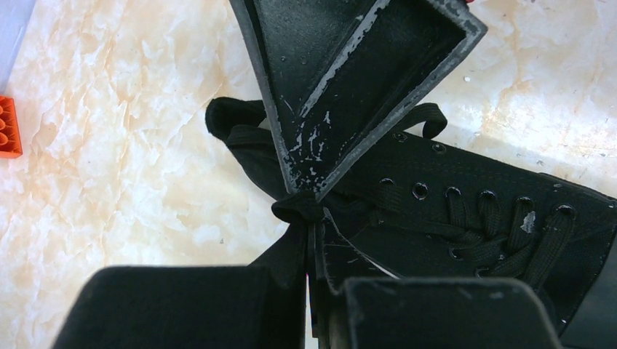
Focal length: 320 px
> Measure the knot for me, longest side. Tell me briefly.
In the real world, the longest dimension of the knot is about 19 millimetres.
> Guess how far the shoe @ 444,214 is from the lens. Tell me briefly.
The distance from the camera to the shoe @ 444,214 is 152 millimetres.
